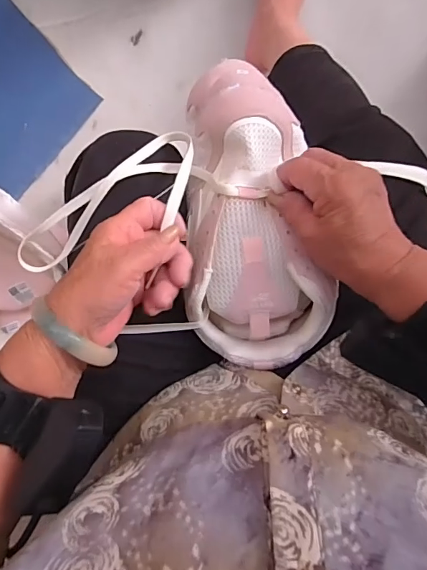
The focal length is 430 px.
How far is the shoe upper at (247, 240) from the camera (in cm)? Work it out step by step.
Edges: (249, 64), (245, 367)
Physical span ≈ 25.3 cm
Span in pixels = √((249 − 245)² + (367 − 64)²) = 303 px
Distance = focal length × physical span / span in pixels = 430 × 25.3 / 303 = 35.9 cm
